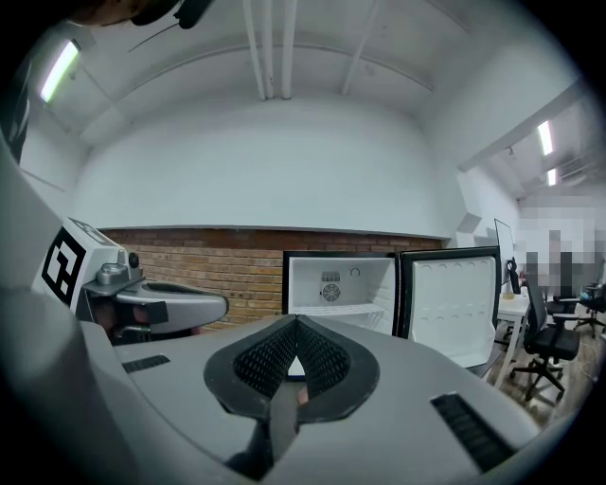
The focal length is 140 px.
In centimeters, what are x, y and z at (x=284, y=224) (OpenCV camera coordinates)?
(-11.1, -11.0, 88.1)

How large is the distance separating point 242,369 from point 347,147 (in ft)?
4.371

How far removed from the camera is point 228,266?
94.1 cm

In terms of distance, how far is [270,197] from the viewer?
0.895 m

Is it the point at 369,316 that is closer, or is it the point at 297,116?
the point at 369,316

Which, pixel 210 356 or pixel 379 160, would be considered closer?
pixel 210 356

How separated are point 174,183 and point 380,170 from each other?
1.654 meters

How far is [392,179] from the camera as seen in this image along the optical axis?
1013 mm

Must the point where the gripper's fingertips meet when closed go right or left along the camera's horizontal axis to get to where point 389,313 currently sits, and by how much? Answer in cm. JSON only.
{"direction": "right", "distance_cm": 33.3}

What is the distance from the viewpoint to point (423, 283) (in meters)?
0.383

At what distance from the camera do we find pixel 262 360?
0.065 m

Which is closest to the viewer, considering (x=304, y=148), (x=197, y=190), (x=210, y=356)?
(x=210, y=356)

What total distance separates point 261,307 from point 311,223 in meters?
0.670

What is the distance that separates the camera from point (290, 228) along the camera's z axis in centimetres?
89.8

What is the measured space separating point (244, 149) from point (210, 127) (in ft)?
1.661

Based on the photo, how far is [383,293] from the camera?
1.644ft

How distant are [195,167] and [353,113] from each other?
5.047 feet

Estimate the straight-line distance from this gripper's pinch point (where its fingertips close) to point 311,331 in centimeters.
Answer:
2.8

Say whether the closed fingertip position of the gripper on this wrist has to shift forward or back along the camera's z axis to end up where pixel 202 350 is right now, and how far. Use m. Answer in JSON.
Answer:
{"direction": "back", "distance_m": 0.059}

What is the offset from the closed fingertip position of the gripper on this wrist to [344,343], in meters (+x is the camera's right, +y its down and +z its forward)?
(0.028, -0.003, -0.045)

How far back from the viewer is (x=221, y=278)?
922 millimetres

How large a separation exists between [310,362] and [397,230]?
44.84 inches

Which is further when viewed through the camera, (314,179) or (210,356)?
(314,179)

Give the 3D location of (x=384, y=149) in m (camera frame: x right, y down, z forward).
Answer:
(0.750, -0.850, 1.057)

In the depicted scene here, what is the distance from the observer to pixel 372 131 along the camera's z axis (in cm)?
107.9

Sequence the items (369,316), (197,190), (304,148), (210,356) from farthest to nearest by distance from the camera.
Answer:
(304,148), (197,190), (369,316), (210,356)

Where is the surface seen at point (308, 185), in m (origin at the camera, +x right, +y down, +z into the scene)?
(0.040, -0.390, 0.929)
